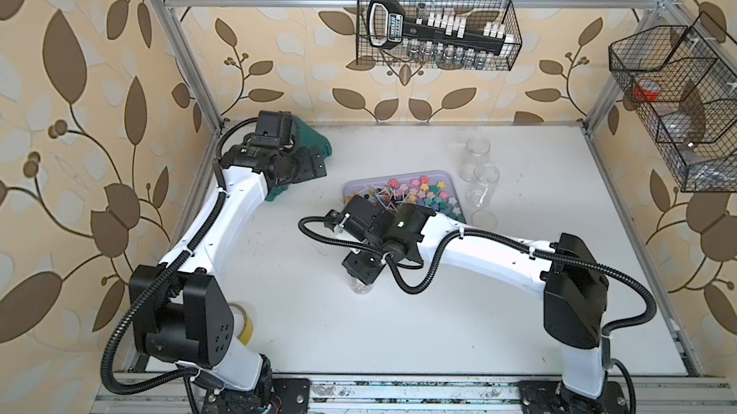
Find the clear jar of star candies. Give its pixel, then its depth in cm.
(477, 148), 102.2 cm
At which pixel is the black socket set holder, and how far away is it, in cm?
(450, 38), 84.1 cm
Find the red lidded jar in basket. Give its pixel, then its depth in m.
(649, 92), 0.827 m
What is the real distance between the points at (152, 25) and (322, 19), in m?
0.402
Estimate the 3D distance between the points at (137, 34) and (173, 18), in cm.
11.4
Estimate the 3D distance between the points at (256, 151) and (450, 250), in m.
0.323
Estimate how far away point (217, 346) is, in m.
0.465
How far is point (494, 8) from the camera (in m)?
0.935
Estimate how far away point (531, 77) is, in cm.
113.3
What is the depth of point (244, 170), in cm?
57.3
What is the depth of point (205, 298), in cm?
42.4
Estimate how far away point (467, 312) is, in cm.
83.9
